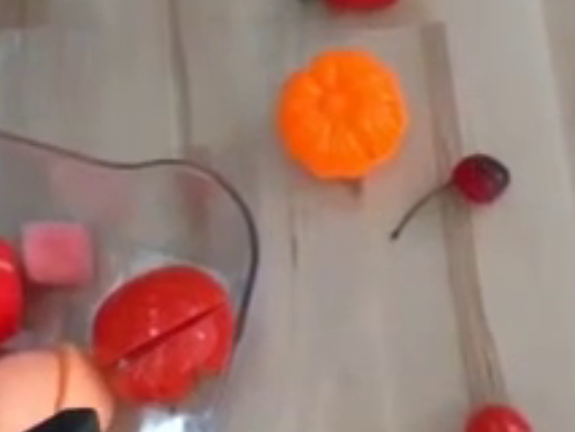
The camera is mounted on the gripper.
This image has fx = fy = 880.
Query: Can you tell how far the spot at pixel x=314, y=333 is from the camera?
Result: Depth: 0.363 meters.
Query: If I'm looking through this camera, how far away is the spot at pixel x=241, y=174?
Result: That's 0.386 meters.
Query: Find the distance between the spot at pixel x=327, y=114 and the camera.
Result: It's roughly 0.353 meters from the lens.
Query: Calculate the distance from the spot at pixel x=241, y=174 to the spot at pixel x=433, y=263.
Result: About 0.091 meters, straight-line.
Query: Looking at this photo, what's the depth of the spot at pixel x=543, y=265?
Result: 0.366 meters.
